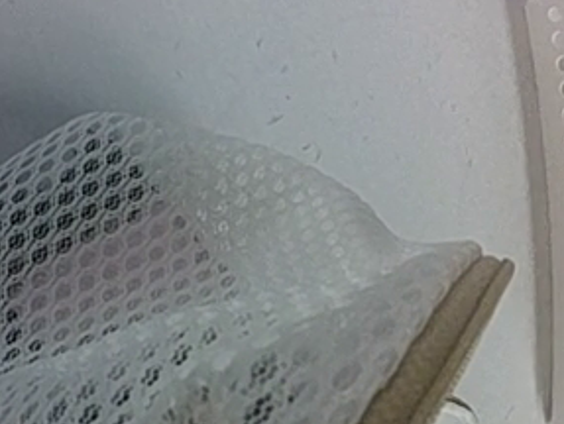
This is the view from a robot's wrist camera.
(1) Estimate the distance from the camera to the point at <18, 197>.
Solution: Around 14.6 centimetres
(2) Check which of the point at <256, 120> and the point at <486, 411> is farther from the camera.
Solution: The point at <486, 411>
(3) What's the depth to the point at <67, 52>?
Solution: Around 19.8 centimetres
(4) What is the distance between the point at <67, 52> and the point at <513, 187>, measured point to point?
Solution: Around 25.7 centimetres
